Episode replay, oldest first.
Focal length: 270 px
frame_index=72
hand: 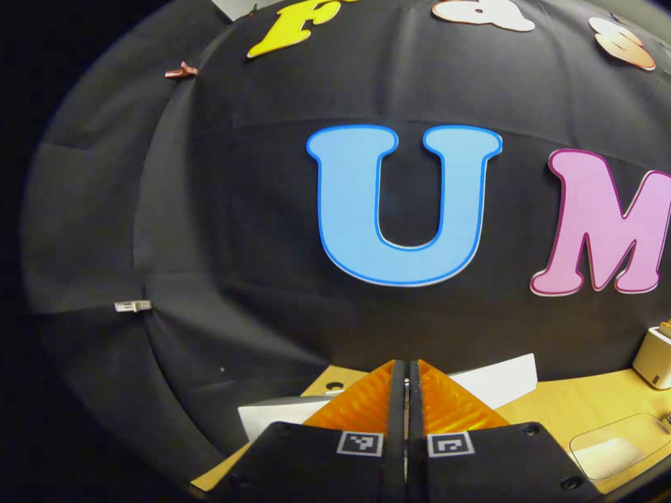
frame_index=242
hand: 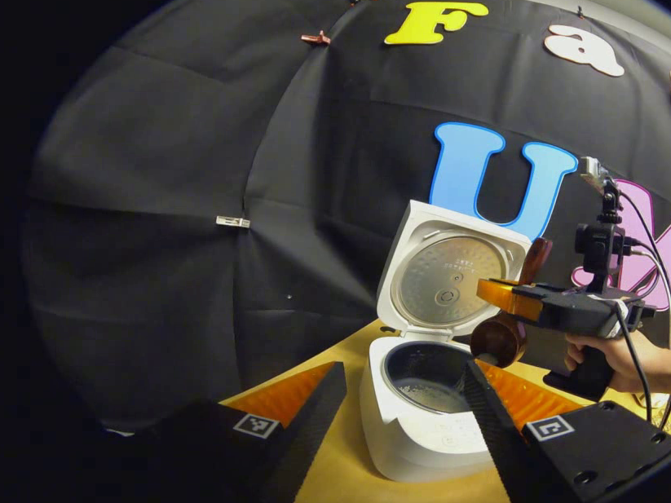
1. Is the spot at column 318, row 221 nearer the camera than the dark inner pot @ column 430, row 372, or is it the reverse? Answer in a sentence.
The dark inner pot @ column 430, row 372 is the nearer one.
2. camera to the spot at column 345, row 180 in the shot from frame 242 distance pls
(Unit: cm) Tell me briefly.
Estimated at 68.5 centimetres.
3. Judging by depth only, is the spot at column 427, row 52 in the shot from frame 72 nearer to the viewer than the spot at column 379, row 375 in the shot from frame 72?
no
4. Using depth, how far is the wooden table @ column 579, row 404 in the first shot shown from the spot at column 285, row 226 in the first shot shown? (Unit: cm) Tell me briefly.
Roughly 84.9 centimetres in a straight line.
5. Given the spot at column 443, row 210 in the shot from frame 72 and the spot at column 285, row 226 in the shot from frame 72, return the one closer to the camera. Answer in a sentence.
The spot at column 443, row 210 in the shot from frame 72 is the nearer one.
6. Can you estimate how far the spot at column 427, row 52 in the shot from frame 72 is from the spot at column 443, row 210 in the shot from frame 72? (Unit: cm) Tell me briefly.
Roughly 36.7 centimetres.
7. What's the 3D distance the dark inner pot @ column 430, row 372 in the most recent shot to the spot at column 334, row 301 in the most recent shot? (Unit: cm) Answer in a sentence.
It's about 42.8 centimetres.
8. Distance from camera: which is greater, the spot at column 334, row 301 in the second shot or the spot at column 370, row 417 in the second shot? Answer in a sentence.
It would be the spot at column 334, row 301 in the second shot.
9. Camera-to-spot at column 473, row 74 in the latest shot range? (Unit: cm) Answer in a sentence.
Its depth is about 43.4 centimetres.
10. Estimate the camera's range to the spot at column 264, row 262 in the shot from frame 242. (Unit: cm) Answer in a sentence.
It's roughly 75.5 centimetres from the lens.
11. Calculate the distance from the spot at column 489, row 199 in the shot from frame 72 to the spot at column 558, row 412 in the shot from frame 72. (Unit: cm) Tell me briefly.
About 58.8 centimetres apart.
